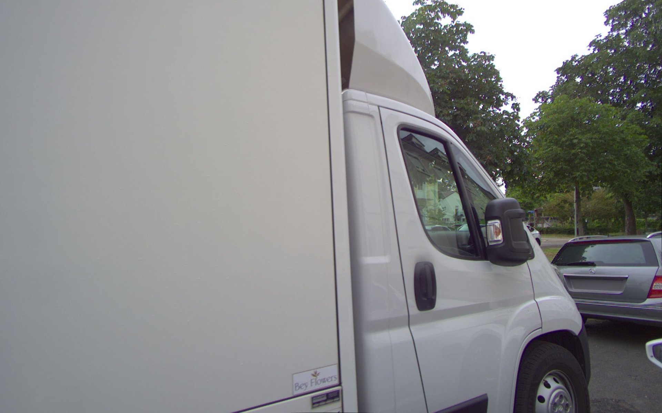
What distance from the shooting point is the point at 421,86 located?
6.62ft

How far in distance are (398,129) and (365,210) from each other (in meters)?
0.52

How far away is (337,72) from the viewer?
1.53m

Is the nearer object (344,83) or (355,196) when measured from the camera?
(355,196)

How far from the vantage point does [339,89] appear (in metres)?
1.68

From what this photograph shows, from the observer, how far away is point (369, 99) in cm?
159

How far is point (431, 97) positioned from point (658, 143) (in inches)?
988

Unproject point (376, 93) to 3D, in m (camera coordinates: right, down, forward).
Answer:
(0.22, -0.57, 1.73)

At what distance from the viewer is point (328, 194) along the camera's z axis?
120 centimetres

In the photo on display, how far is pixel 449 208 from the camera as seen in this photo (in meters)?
1.81

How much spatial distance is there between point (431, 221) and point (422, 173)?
0.22 meters

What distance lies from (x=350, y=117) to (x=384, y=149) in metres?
0.35

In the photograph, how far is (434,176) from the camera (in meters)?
1.68

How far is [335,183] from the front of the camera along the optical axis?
1422 millimetres

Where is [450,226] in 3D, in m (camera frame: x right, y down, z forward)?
(0.71, 0.10, 2.08)

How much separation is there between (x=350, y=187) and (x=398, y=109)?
604mm

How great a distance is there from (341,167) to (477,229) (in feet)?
2.76

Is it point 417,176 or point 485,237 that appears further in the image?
point 485,237

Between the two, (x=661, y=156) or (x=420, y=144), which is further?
(x=661, y=156)

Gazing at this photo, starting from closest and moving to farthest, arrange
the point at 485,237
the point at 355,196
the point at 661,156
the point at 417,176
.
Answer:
1. the point at 355,196
2. the point at 417,176
3. the point at 485,237
4. the point at 661,156

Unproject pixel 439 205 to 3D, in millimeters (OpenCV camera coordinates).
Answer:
(515, -18, 1656)

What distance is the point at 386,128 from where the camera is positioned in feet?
5.14

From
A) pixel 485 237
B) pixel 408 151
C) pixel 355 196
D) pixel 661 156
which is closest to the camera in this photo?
pixel 355 196
